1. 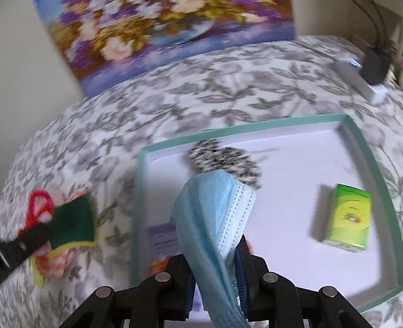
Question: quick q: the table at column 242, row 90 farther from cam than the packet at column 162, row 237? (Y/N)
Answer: Y

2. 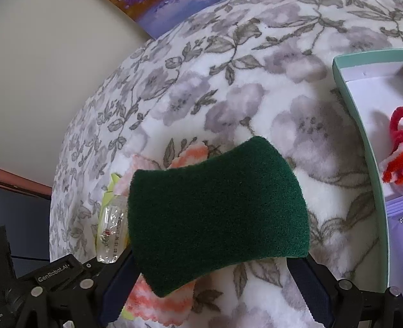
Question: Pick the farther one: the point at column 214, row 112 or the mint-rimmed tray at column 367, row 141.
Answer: That would be the point at column 214, row 112.

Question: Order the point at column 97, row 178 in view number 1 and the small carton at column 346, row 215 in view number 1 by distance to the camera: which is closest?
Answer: It looks like the small carton at column 346, row 215 in view number 1 is nearer.

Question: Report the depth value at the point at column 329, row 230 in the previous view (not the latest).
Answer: Roughly 15.3 cm.

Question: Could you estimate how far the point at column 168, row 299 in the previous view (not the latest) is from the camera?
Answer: Somewhere near 6.4 cm.

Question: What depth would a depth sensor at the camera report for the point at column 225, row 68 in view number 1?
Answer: I'd say 36.8 cm.

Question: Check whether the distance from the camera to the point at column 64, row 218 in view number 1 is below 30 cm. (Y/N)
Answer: Y

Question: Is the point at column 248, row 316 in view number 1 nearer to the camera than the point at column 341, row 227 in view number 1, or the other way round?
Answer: Going with the point at column 248, row 316 in view number 1.

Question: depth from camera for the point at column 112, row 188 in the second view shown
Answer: Somewhere near 25.1 cm.

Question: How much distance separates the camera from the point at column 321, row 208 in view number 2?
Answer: I'd say 11.2 cm.

